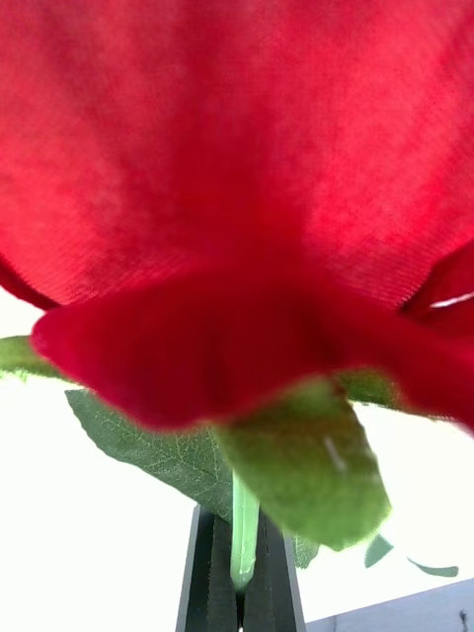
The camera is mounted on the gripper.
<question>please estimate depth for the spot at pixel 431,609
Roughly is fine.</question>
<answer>approximately 0.36 metres</answer>
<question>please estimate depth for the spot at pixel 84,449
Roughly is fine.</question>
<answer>approximately 0.31 metres</answer>
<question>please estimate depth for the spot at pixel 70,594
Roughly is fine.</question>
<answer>approximately 0.35 metres</answer>
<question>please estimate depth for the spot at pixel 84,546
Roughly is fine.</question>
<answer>approximately 0.34 metres</answer>
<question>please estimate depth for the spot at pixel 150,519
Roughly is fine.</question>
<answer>approximately 0.33 metres</answer>
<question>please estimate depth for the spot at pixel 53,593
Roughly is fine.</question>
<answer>approximately 0.35 metres</answer>
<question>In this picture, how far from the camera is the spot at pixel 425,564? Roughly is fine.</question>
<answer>approximately 0.35 metres</answer>
